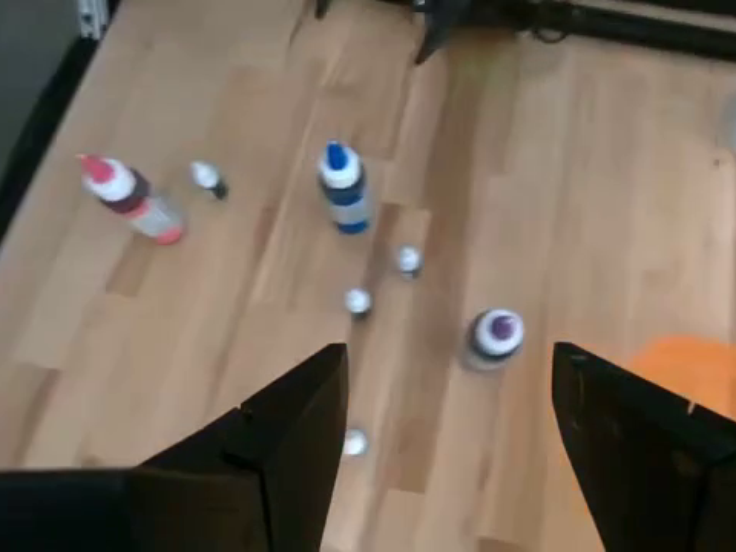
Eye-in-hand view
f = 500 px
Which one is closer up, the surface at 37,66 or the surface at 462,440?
The surface at 462,440
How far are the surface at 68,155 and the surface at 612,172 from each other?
About 50.1 cm
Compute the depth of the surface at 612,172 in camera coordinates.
About 43.2 cm
